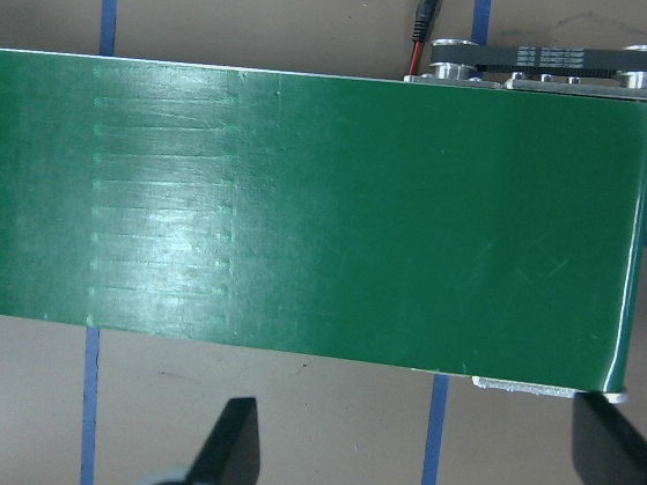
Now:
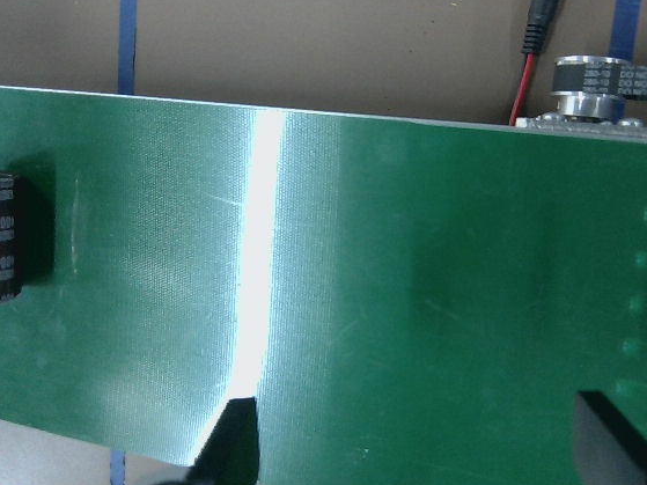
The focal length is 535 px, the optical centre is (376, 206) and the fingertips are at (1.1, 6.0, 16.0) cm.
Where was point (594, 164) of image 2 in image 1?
[453, 104]
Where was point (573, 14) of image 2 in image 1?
[445, 13]
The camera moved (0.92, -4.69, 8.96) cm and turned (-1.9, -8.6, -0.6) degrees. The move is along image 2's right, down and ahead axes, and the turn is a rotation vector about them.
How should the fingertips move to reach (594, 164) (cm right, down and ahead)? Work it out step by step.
Match in image 1: (453, 104)
Lens distortion: small
Corrected for the turn = (453, 104) rotated by (1.9, 8.6, 0.6) degrees = (540, 83)
Shift in y = 83 - 164 = -81 px
Pixels from centre = 83 - 206 = -123 px
Depth = (focal length * move down - pixels from centre * move ahead) / shift = (535 * (-4.69) - (-123) * 8.96) / (-81) = (-2509.15 - (-1102.08)) / (-81) = -1407.07 / (-81) = 17.4 cm
Right of the camera = (x - centre x) * depth / focal length = (594 - 376) * 17.4 / 535 = 7.1 cm
Down from the camera = (y - centre y) * depth / focal length = (164 - 206) * 17.4 / 535 = -1.4 cm
From the fingertips = (right, down, depth) - fingertips = (7.1, -1.4, 17.4) - (1.1, 6.0, 16.0) = (6.0, -7.4, 1.4) cm
Would closing now pinch that exact spot? no
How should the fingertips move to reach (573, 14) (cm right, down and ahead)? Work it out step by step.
Match in image 1: (445, 13)
Lens distortion: small
Corrected for the turn = (445, 13) rotated by (1.9, 8.6, 0.6) degrees = (533, -13)
Shift in x = 533 - 573 = -40 px
Pixels from centre = 533 - 376 = 157 px
Depth = (focal length * move right - pixels from centre * move ahead) / shift = (535 * 0.92 - 157 * 8.96) / (-40) = (492.2 - 1406.72) / (-40) = -914.52 / (-40) = 22.9 cm
Right of the camera = (x - centre x) * depth / focal length = (573 - 376) * 22.9 / 535 = 8.4 cm
Down from the camera = (y - centre y) * depth / focal length = (14 - 206) * 22.9 / 535 = -8.2 cm
From the fingertips = (right, down, depth) - fingertips = (8.4, -8.2, 22.9) - (1.1, 6.0, 16.0) = (7.3, -14.2, 6.9) cm
Would closing now pinch that exact spot? no
